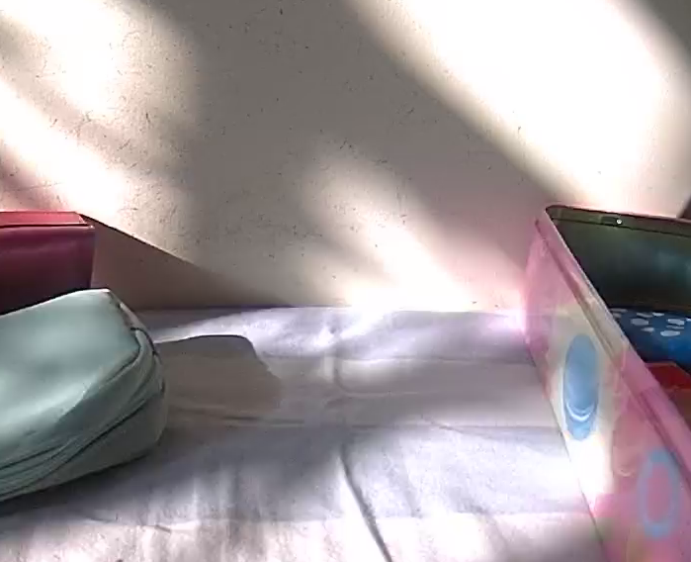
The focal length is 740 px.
**Question:** What distance separates the spot at 152,162 from the spot at 537,18 in millimetres? Digits only.
**Answer:** 216

**Question:** how far away is the spot at 358,340 from the spot at 365,475
In millimetres, please. Digits only.
**Answer:** 116

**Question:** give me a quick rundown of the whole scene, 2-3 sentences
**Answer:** A surface covered with pale, creased cloth sits against a plain light wall with bright sunlight and shadows across it. On the left there's a soft pale green zip pouch with a dark red boxy item behind it. On the right is a pink see-through bin with a blue white-spotted item and something red inside.

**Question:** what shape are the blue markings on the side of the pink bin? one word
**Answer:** Oval

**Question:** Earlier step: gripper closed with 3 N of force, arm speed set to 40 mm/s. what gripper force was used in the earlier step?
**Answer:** The gripper closed with 3 N of force.

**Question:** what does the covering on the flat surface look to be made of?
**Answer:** It looks like woven fabric.

